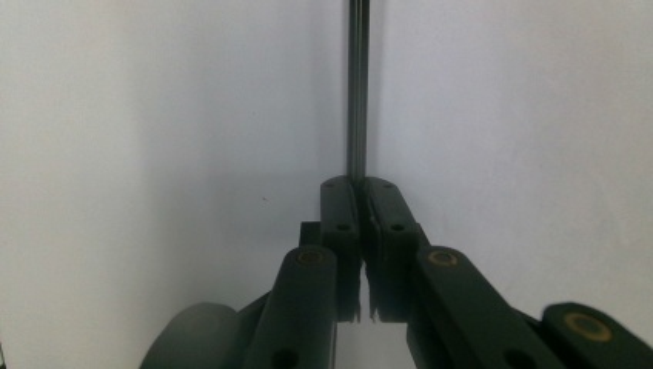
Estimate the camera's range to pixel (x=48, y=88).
11.0 centimeters
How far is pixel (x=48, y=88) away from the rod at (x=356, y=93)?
10.1 centimeters
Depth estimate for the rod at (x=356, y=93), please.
10.5 centimeters
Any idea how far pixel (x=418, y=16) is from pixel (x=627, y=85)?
6.8 centimeters
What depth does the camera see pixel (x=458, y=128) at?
10.6 centimeters
